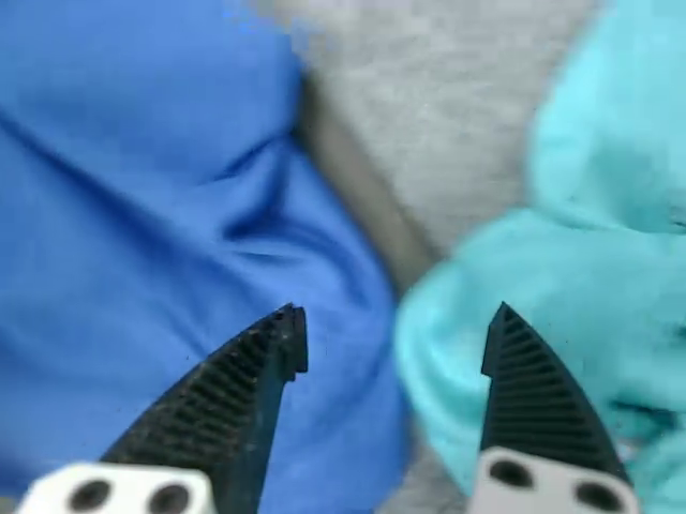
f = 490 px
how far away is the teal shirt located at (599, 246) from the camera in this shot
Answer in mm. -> Its depth is about 179 mm.
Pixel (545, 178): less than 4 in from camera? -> No.
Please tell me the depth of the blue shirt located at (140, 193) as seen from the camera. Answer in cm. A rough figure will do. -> Close to 18 cm.
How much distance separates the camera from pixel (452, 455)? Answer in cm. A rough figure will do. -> Maybe 18 cm.
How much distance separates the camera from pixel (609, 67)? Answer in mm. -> About 168 mm.
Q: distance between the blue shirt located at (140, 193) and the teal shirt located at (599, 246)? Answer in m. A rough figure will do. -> Close to 0.17 m.
